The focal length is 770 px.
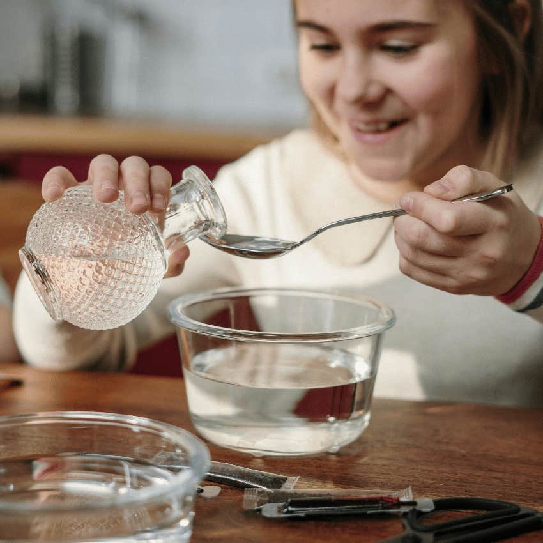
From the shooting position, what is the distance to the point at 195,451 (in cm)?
47

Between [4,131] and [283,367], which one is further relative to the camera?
[4,131]

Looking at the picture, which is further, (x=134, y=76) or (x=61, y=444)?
(x=134, y=76)

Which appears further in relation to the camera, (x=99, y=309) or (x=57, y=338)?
(x=57, y=338)

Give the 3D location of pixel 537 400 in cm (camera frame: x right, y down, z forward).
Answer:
(36, 18, 106)

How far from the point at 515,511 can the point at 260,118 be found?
2252mm

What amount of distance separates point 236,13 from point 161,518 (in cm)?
246

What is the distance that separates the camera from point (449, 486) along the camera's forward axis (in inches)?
23.5

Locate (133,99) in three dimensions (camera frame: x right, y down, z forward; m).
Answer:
(-0.50, -0.62, 2.78)

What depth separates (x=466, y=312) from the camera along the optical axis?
3.59 feet

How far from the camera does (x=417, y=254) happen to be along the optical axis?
690 millimetres

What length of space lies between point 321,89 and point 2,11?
2236 millimetres

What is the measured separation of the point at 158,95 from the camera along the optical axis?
278 cm

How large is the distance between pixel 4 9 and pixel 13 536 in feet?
9.30

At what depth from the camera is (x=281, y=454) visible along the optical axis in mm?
641

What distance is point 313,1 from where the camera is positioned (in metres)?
0.93

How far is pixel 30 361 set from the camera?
3.12 feet

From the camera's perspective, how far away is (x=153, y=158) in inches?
84.2

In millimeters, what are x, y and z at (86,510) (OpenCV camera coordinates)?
(-92, 119, 385)

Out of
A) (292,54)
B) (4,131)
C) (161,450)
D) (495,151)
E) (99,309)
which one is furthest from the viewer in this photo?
(292,54)

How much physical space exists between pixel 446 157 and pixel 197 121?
1456 mm

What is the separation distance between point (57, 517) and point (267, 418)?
26 centimetres

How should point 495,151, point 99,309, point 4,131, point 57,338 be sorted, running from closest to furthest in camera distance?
point 99,309 < point 57,338 < point 495,151 < point 4,131
